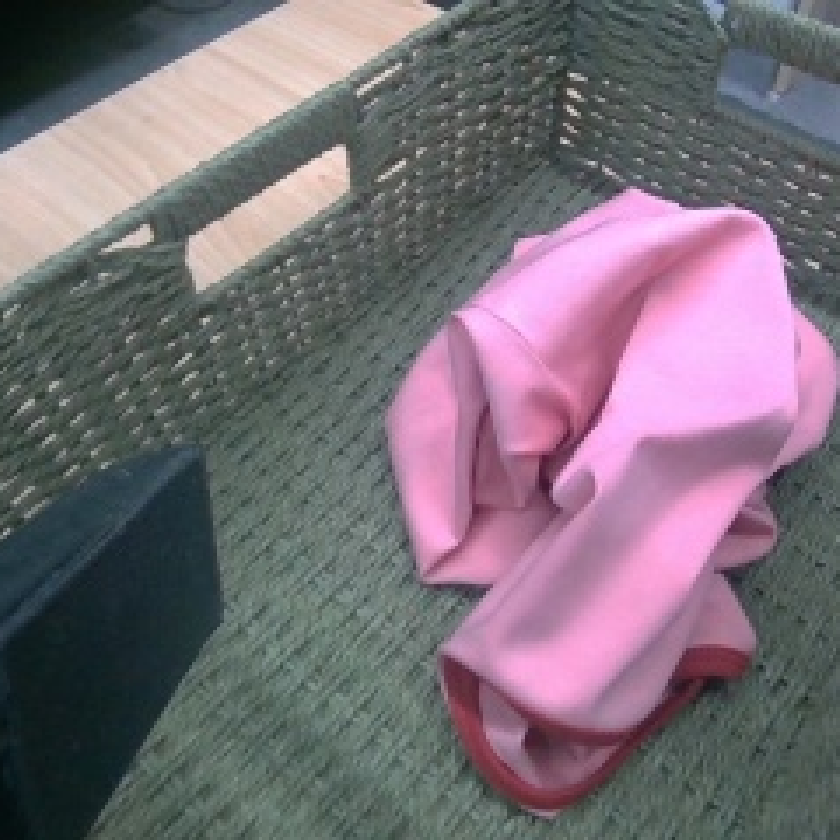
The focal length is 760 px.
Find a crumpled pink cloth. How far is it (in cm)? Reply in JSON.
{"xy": [624, 456], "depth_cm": 21.1}
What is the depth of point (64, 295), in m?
0.225
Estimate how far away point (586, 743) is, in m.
0.223
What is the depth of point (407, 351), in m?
0.347
